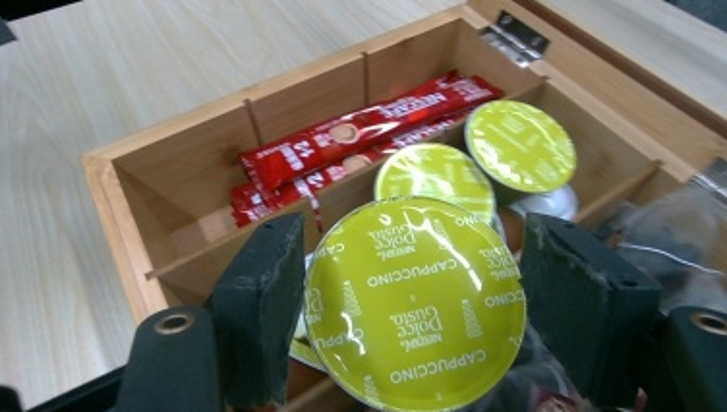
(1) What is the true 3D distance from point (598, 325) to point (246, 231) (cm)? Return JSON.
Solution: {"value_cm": 13.4}
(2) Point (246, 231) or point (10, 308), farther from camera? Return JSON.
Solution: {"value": "point (10, 308)"}
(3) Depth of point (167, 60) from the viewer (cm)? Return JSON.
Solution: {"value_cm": 35.4}
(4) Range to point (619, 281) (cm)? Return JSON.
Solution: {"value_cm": 6.6}
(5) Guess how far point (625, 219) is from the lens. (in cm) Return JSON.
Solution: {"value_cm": 18.1}
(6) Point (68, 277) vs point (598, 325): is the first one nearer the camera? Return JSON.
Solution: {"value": false}
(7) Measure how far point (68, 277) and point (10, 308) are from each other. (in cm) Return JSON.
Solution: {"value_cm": 3.0}
